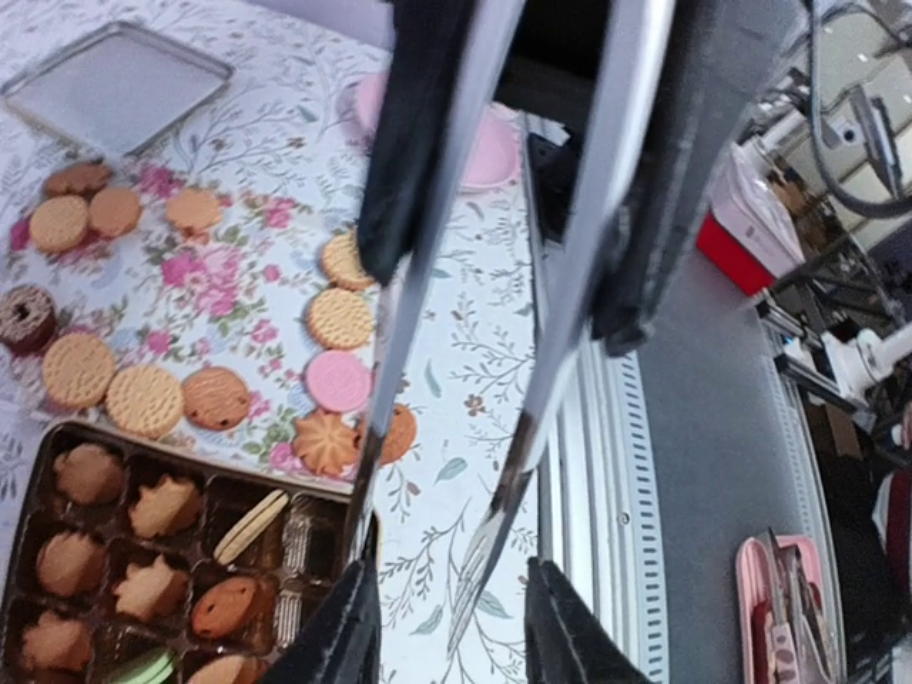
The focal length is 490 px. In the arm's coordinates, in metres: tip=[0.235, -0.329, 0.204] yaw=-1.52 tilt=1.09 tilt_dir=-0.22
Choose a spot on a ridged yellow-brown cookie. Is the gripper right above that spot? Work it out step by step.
Ridged yellow-brown cookie: at (339, 319)
Going straight down, the gripper lands at: (307, 593)
Offset right in the image: about 0.005 m
Offset up in the image: about 0.182 m
Image right, in the arm's axes = (cos(yaw), sin(yaw)) = (cos(-1.52), sin(-1.52)) = (0.051, -0.999)
Image up, in the arm's axes = (-sin(yaw), cos(yaw)) = (0.999, 0.051)
Move = offset right * image right + offset up * image up = 0.005 * (0.051, -0.999) + 0.182 * (0.999, 0.051) = (0.182, 0.004) m
Goal = tip + move = (0.235, -0.329) + (0.182, 0.004) = (0.417, -0.325) m
Distance to move = sqrt(0.182^2 + 0.004^2) = 0.182 m
Lined up (within 0.02 m)? 0.182 >= 0.02, so no
